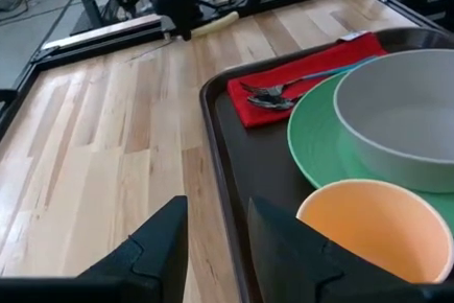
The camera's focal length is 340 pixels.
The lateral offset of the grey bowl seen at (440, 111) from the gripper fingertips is 26 centimeters right.
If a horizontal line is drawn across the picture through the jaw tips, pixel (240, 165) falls above it.
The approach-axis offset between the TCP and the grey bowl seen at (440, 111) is 26 centimeters.
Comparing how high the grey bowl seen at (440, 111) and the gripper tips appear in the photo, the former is higher.
